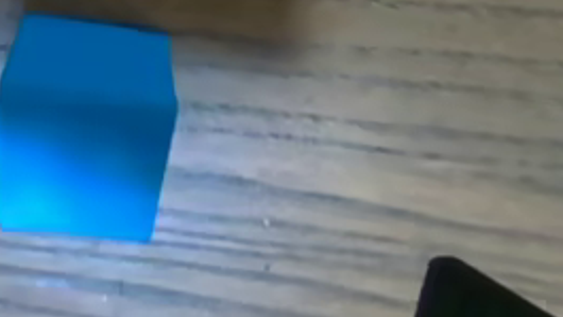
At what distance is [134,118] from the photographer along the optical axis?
0.327ft

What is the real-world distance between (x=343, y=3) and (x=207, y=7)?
2.4cm

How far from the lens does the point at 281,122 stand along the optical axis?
13.6cm

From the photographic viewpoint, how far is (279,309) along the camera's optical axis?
161mm

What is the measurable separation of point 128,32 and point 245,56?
2.2cm

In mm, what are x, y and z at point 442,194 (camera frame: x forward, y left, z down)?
(152, -32, 7)

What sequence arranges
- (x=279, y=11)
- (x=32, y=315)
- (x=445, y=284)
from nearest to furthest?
(x=445, y=284)
(x=279, y=11)
(x=32, y=315)

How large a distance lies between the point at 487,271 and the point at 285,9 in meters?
0.08

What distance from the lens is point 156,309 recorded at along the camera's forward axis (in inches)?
6.08

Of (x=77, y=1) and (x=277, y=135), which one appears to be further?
(x=277, y=135)

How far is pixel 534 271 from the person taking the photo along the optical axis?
16.8 cm

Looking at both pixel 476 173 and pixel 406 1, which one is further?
pixel 476 173

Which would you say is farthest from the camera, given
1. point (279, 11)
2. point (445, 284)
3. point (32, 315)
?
point (32, 315)

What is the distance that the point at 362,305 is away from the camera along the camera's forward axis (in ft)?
0.54

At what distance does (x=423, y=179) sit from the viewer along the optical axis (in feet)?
0.49

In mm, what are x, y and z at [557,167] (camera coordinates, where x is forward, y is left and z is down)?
(153, -54, 1)

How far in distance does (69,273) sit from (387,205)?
2.65 inches

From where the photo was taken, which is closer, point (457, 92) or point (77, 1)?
point (77, 1)

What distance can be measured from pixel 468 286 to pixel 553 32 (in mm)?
65

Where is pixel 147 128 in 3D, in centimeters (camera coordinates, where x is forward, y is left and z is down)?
(10.1, 2.0, -0.4)

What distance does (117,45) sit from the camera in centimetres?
11.2

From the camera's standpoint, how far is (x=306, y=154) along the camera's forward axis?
14.1cm
